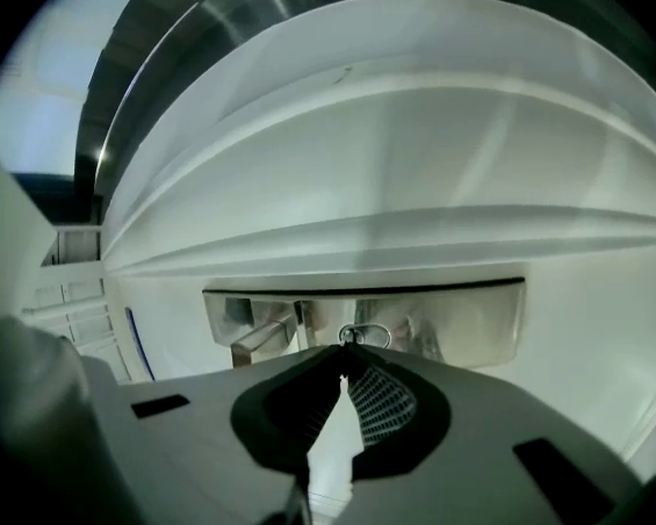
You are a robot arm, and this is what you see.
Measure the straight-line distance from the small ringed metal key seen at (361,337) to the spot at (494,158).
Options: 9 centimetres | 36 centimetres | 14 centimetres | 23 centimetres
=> 14 centimetres
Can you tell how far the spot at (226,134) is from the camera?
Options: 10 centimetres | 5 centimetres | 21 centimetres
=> 10 centimetres
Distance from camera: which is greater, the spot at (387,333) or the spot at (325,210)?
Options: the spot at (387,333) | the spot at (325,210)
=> the spot at (387,333)
